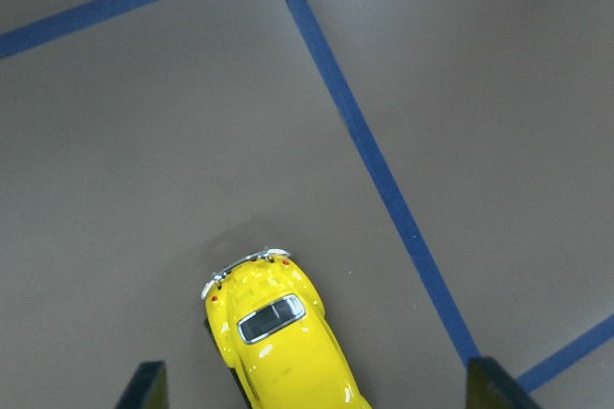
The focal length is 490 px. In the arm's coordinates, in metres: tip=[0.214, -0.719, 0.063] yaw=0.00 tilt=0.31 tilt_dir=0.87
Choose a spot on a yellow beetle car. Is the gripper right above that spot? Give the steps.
Yellow beetle car: pixel (268, 327)
Going straight down, the gripper lands at: (295, 355)
Error right in the image ≈ -0.010 m
Error up in the image ≈ 0.010 m
Image right, in the arm's axes = (cos(yaw), sin(yaw)) = (cos(0.00), sin(0.00)) = (1.000, 0.000)
Image up, in the arm's axes = (-sin(yaw), cos(yaw)) = (0.000, 1.000)
Move = error right × image right + error up × image up = -0.010 × (1.000, 0.000) + 0.010 × (0.000, 1.000) = (-0.010, 0.010) m
New position = tip + move = (0.214, -0.719) + (-0.010, 0.010) = (0.204, -0.709) m
Distance to move = √((-0.010)² + 0.010²) = 0.014 m
Lined up (within 0.02 m)? 0.014 < 0.02, so yes
